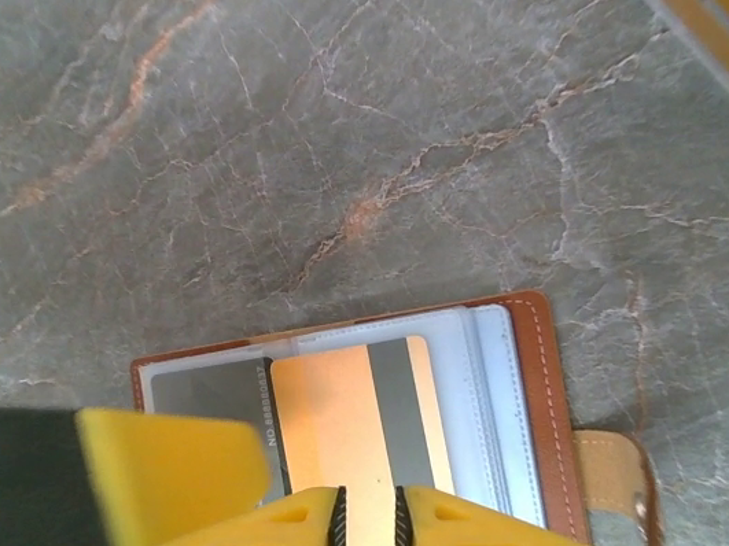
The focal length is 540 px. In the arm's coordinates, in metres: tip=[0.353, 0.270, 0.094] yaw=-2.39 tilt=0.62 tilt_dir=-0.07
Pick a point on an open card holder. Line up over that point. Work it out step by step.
Open card holder: pixel (544, 395)
Going straight down, the gripper lands at: (468, 432)
Gap right in the image: about 0.019 m
Gap up in the image: about 0.010 m
Image right, in the arm's axes = (cos(yaw), sin(yaw)) = (cos(-2.39), sin(-2.39)) = (-0.731, -0.683)
Image up, in the arm's axes = (-sin(yaw), cos(yaw)) = (0.683, -0.731)
Move = gap right * image right + gap up * image up = 0.019 * (-0.731, -0.683) + 0.010 * (0.683, -0.731) = (-0.007, -0.020) m
Target = tip + move = (0.353, 0.270) + (-0.007, -0.020) = (0.346, 0.250) m
Distance to move = sqrt((-0.007)^2 + (-0.020)^2) = 0.021 m
Lined up already (within 0.02 m)? 0.021 >= 0.02, so no
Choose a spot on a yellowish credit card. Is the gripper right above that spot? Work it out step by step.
Yellowish credit card: pixel (359, 408)
Going straight down, the gripper lands at: (468, 432)
Gap right in the image: about -0.033 m
Gap up in the image: about 0.004 m
Image right, in the arm's axes = (cos(yaw), sin(yaw)) = (cos(-2.39), sin(-2.39)) = (-0.731, -0.683)
Image up, in the arm's axes = (-sin(yaw), cos(yaw)) = (0.683, -0.731)
Move = gap right * image right + gap up * image up = -0.033 * (-0.731, -0.683) + 0.004 * (0.683, -0.731) = (0.027, 0.020) m
Target = tip + move = (0.353, 0.270) + (0.027, 0.020) = (0.380, 0.290) m
Distance to move = sqrt(0.027^2 + 0.020^2) = 0.034 m
Lined up (within 0.02 m)? 0.034 >= 0.02, so no
